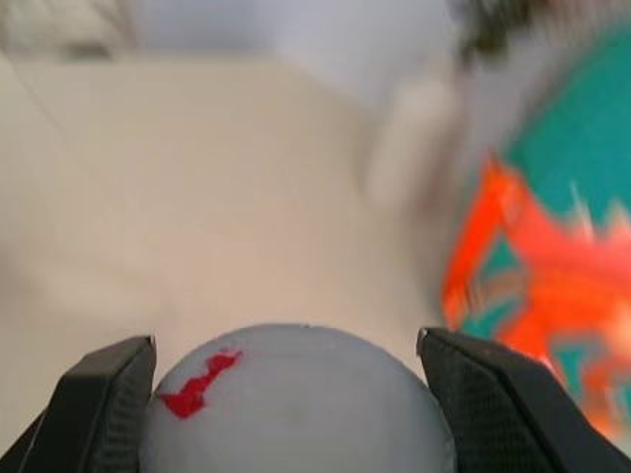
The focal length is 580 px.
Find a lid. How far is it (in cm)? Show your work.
Pixel: (296, 459)
Opposite edges: (139, 469), (456, 469)
Span in the image = 456 − 139 = 317 px
Physical span ≈ 4.5 cm
Depth = focal length × physical span / span in the image = 580 × 4.5 / 317 = 8.2 cm
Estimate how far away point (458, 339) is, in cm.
9.5
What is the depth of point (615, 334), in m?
0.378
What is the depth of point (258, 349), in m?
0.098
